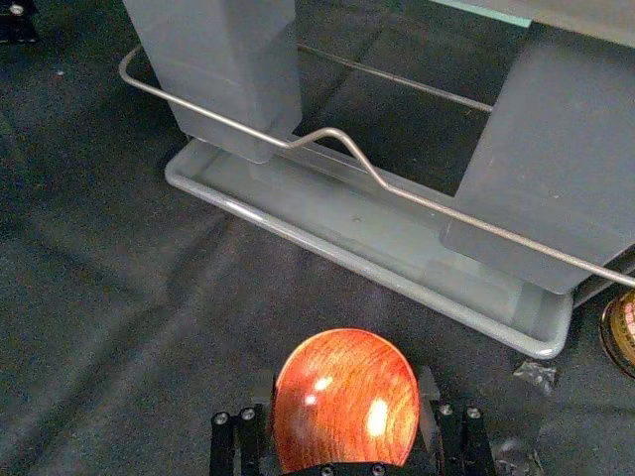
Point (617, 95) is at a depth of 9 cm.
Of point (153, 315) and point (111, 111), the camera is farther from point (111, 111).
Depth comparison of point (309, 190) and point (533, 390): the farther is point (309, 190).
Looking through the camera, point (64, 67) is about 31 cm away.
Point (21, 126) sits 28 cm from the camera.
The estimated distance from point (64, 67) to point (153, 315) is 23 cm.
